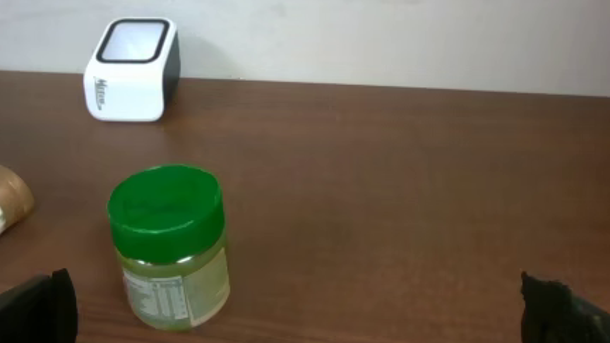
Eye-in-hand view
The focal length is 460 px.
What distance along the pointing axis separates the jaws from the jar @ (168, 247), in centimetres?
12.8 cm
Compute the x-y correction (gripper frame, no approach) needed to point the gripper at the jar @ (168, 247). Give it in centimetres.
Left 6.5 cm, down 8.6 cm
